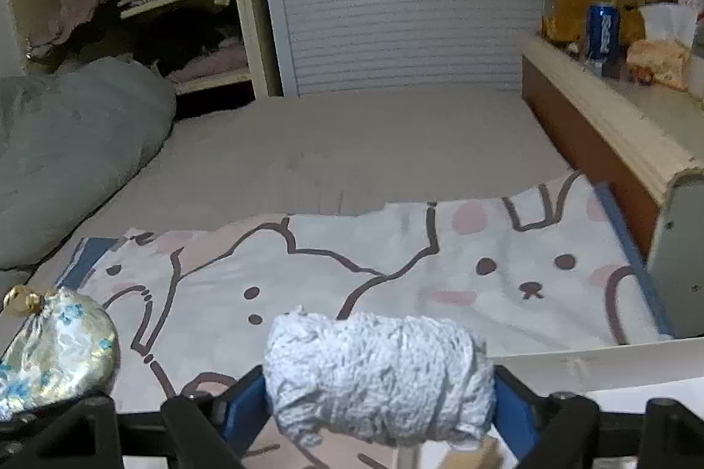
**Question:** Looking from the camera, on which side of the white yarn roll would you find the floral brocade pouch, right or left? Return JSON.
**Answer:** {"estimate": "left"}

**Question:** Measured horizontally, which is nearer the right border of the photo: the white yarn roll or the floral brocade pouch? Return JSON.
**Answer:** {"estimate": "the white yarn roll"}

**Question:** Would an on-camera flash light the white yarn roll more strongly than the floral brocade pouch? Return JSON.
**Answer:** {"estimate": "yes"}

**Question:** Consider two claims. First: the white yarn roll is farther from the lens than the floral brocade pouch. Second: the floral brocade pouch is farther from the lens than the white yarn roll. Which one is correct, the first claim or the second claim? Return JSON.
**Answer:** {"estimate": "the second claim"}

